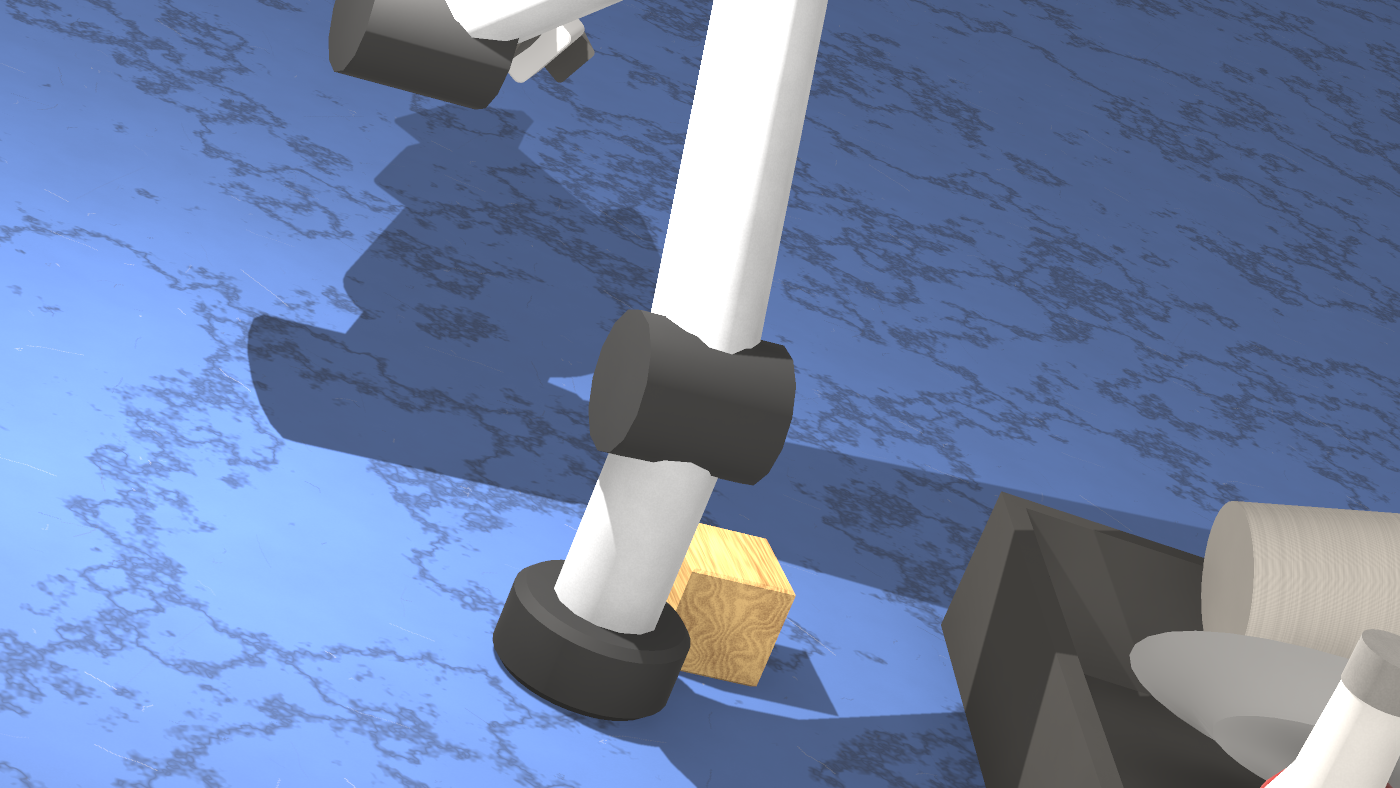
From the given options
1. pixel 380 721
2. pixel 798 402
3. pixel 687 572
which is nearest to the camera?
pixel 380 721

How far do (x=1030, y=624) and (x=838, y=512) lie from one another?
23.0 centimetres

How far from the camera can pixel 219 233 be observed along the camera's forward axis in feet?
5.849

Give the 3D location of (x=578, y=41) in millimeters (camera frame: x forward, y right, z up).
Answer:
(1693, -59, 172)

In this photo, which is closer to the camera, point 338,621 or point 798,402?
point 338,621

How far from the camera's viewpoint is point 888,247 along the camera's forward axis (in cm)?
218.0

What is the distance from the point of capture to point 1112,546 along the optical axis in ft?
5.415

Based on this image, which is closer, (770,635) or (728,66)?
(728,66)

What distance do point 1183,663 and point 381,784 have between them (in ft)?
1.239

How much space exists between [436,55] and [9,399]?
24.2 centimetres

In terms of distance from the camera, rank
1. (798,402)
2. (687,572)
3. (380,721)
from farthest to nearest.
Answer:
(798,402) > (687,572) > (380,721)

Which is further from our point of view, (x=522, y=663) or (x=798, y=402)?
(x=798, y=402)

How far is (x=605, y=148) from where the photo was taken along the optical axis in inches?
84.56

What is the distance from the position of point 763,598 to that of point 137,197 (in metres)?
0.459

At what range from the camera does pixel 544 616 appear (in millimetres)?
1441

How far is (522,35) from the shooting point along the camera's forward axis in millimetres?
1481

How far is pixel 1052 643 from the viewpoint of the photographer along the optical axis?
150.4 cm

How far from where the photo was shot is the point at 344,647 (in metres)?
1.424

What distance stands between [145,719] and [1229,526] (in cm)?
55.6

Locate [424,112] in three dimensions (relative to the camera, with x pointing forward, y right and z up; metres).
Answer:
(2.080, -0.165, 0.168)

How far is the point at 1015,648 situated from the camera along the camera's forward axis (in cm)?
155.1

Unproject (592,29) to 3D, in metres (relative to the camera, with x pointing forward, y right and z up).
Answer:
(2.374, -0.073, 0.249)

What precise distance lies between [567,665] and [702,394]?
0.425 feet
